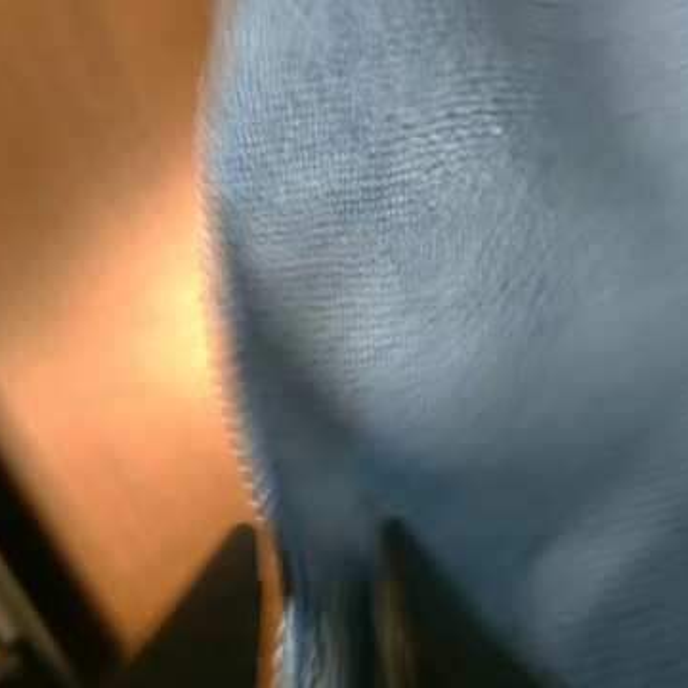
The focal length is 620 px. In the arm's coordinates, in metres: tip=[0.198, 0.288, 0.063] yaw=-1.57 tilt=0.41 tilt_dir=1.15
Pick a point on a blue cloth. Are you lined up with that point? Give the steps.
Blue cloth: pixel (570, 201)
Spot straight below the gripper: (393, 438)
Gap right in the image ≈ 0.032 m
Gap up in the image ≈ 0.053 m
Image right, in the arm's axes = (cos(yaw), sin(yaw)) = (cos(-1.57), sin(-1.57)) = (0.001, -1.000)
Image up, in the arm's axes = (-sin(yaw), cos(yaw)) = (1.000, 0.001)
Move = gap right * image right + gap up * image up = 0.032 * (0.001, -1.000) + 0.053 * (1.000, 0.001) = (0.053, -0.032) m
Target = tip + move = (0.198, 0.288) + (0.053, -0.032) = (0.251, 0.256) m
Distance to move = sqrt(0.053^2 + (-0.032)^2) = 0.062 m
Lined up (within 0.02 m)? 0.062 >= 0.02, so no
